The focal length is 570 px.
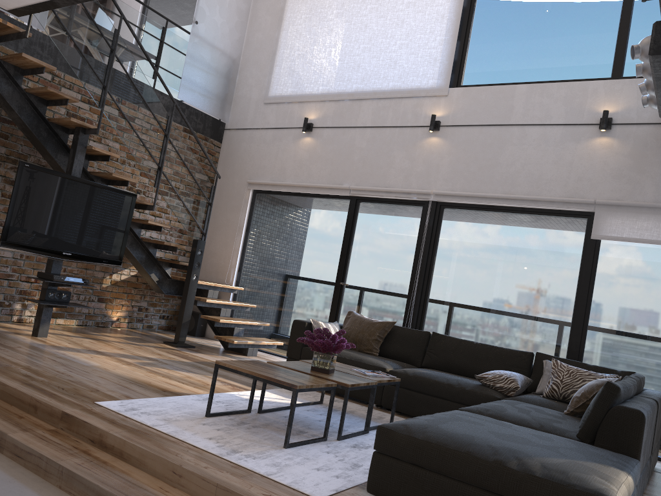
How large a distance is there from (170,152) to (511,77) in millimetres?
3661

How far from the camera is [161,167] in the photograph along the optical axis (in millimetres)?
5970

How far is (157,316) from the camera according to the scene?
24.4 feet

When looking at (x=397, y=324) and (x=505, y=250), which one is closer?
(x=505, y=250)

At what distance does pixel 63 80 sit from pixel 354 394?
174 inches

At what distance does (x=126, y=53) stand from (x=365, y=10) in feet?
9.84

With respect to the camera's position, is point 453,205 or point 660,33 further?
point 453,205

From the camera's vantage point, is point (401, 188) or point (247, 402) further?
point (401, 188)

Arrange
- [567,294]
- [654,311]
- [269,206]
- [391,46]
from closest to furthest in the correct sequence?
[654,311] → [567,294] → [391,46] → [269,206]

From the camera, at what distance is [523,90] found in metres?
5.78

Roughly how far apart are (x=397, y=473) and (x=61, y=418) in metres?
1.86

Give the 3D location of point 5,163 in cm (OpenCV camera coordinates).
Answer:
(-321, -92, 565)

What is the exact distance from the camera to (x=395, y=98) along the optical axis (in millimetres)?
6583

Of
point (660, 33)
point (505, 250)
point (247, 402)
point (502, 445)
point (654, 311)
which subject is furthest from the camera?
point (505, 250)

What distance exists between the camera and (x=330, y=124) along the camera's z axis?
23.1ft

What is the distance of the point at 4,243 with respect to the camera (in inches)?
189

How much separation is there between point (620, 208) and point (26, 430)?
4885 mm

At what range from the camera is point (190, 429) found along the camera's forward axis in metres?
3.19

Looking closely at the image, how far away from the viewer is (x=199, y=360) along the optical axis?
5.62 m

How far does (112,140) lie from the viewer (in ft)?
21.6

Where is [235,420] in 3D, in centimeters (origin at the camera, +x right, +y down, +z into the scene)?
(-59, 102, 355)

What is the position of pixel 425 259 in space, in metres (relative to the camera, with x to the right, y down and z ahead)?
(1.01, 0.03, 6.12)

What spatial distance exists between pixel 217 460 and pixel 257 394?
1700 millimetres
